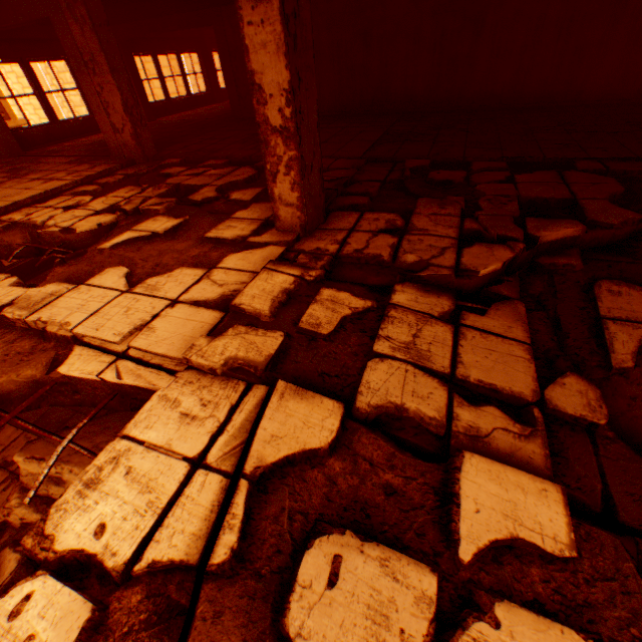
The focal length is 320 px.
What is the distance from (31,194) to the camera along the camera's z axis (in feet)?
18.2

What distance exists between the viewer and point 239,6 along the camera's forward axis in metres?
2.46

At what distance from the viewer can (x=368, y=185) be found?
470 centimetres

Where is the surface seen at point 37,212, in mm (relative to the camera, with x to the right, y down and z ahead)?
(-4390, -1686, 4973)

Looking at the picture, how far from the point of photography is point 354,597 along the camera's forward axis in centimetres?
119

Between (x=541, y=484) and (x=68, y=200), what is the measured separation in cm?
713

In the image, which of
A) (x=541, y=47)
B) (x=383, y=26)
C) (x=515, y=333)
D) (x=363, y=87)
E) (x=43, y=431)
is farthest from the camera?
(x=363, y=87)

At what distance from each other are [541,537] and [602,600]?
278mm

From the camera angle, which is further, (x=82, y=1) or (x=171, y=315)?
(x=82, y=1)

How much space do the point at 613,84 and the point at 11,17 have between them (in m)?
12.5

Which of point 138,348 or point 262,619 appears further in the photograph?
point 138,348

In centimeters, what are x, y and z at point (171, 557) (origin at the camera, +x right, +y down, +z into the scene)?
(-61, 96, 131)

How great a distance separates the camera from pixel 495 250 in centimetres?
299

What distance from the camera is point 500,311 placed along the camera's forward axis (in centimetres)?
263

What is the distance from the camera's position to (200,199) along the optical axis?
187 inches

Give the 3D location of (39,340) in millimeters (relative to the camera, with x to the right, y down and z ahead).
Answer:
(-2298, 160, 2621)

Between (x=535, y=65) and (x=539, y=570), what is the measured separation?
33.6 feet

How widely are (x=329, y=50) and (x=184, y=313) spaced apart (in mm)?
9626

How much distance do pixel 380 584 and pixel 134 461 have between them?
50.3 inches

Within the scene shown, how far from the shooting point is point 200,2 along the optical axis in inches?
308

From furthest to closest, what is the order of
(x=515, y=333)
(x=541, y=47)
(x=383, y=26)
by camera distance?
1. (x=383, y=26)
2. (x=541, y=47)
3. (x=515, y=333)

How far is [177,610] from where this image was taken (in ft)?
4.06

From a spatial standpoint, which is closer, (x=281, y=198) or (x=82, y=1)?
(x=281, y=198)
